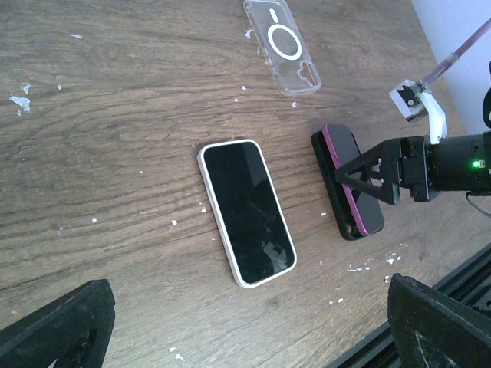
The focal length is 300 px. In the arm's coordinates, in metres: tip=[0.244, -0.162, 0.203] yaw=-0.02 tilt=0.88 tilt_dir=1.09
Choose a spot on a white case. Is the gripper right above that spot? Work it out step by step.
White case: pixel (229, 251)
Going straight down, the gripper lands at: (143, 291)
Gap right in the picture: about 0.076 m
Gap up in the picture: about 0.038 m
Picture right, in the arm's axes = (cos(yaw), sin(yaw)) = (cos(-0.02), sin(-0.02)) = (1.000, -0.020)
Picture up, in the arm's axes = (-sin(yaw), cos(yaw)) = (0.020, 1.000)
Move = gap right * picture right + gap up * picture up = 0.076 * (1.000, -0.020) + 0.038 * (0.020, 1.000) = (0.077, 0.036) m
Target = tip + move = (0.244, -0.162) + (0.077, 0.036) = (0.321, -0.126) m
Distance to move = sqrt(0.077^2 + 0.036^2) = 0.085 m
Lined up (within 0.02 m)? 0.085 >= 0.02, so no
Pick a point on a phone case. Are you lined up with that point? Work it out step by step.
Phone case: pixel (281, 44)
Going straight down, the gripper lands at: (143, 291)
Gap right in the picture: about 0.150 m
Gap up in the picture: about 0.323 m
Picture right, in the arm's axes = (cos(yaw), sin(yaw)) = (cos(-0.02), sin(-0.02)) = (1.000, -0.020)
Picture up, in the arm's axes = (-sin(yaw), cos(yaw)) = (0.020, 1.000)
Move = gap right * picture right + gap up * picture up = 0.150 * (1.000, -0.020) + 0.323 * (0.020, 1.000) = (0.156, 0.320) m
Target = tip + move = (0.244, -0.162) + (0.156, 0.320) = (0.400, 0.158) m
Distance to move = sqrt(0.156^2 + 0.320^2) = 0.356 m
Lined up (within 0.02 m)? 0.356 >= 0.02, so no
